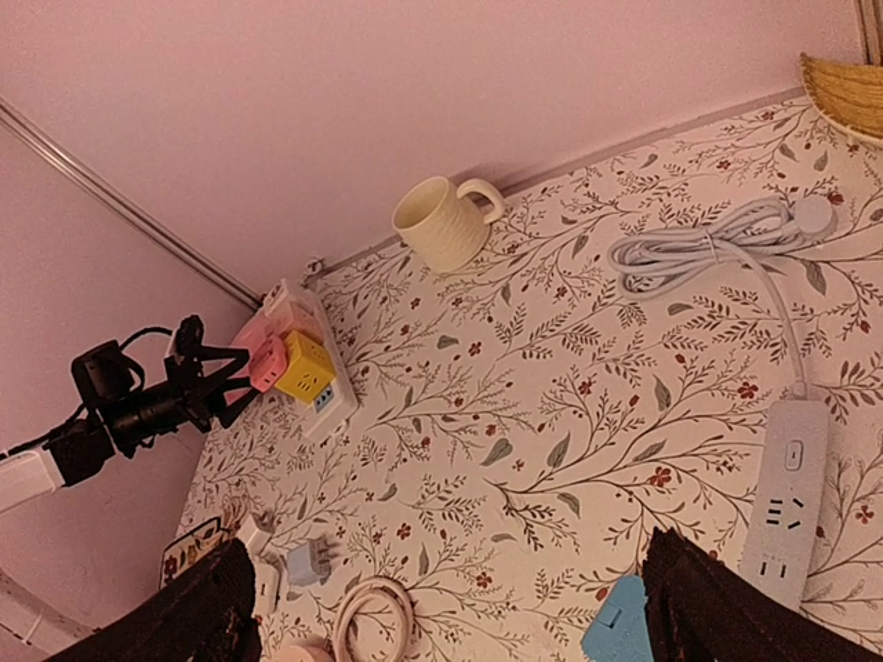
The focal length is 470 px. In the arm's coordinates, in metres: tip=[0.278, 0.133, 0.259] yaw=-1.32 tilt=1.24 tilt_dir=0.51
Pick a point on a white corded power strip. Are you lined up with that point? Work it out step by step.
White corded power strip: at (657, 261)
Going straight down, the gripper lands at: (679, 606)
Gap right in the picture: about 0.062 m (measured parallel to the ground, though from here the point appears left of the landing spot)
Gap up in the picture: about 0.282 m
Picture right, in the arm's axes = (cos(yaw), sin(yaw)) = (cos(-1.32), sin(-1.32)) = (0.248, -0.969)
Picture up, in the arm's axes = (-sin(yaw), cos(yaw)) = (0.969, 0.248)
Move = gap right * picture right + gap up * picture up = 0.062 * (0.248, -0.969) + 0.282 * (0.969, 0.248) = (0.289, 0.010) m
New position = tip + move = (0.278, 0.133) + (0.289, 0.010) = (0.567, 0.143) m
Distance to move = sqrt(0.289^2 + 0.010^2) = 0.289 m
Lined up (within 0.02 m)? 0.289 >= 0.02, so no
